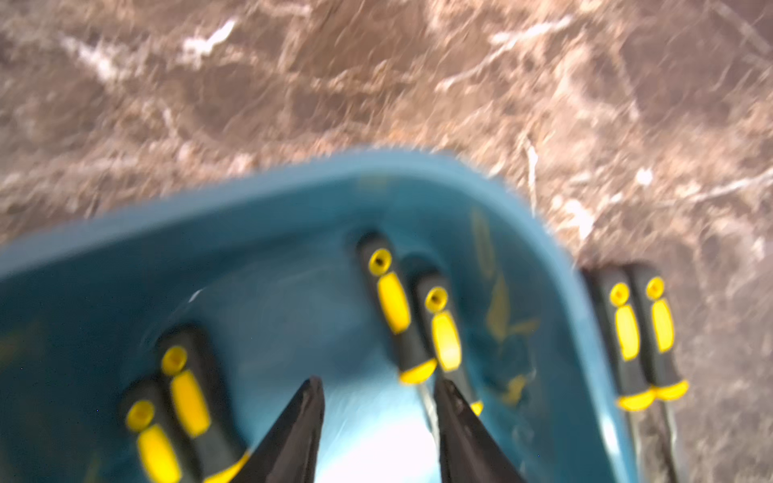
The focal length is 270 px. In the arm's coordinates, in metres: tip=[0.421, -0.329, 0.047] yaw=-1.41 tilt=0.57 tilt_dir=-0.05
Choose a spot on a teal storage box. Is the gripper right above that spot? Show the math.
Teal storage box: at (226, 282)
Going straight down, the gripper lands at: (369, 365)
Offset right in the picture ≈ -0.062 m
Offset up in the picture ≈ 0.035 m
Picture right, in the arm's axes = (cos(yaw), sin(yaw)) = (cos(-1.41), sin(-1.41)) = (0.160, -0.987)
Picture up, in the arm's axes = (-sin(yaw), cos(yaw)) = (0.987, 0.160)
Move = offset right × picture right + offset up × picture up = -0.062 × (0.160, -0.987) + 0.035 × (0.987, 0.160) = (0.025, 0.067) m
Goal = tip + move = (0.421, -0.329) + (0.025, 0.067) = (0.446, -0.262) m
Distance to move = √(0.025² + 0.067²) = 0.072 m
Lined up (within 0.02 m)? 0.072 ≥ 0.02, so no
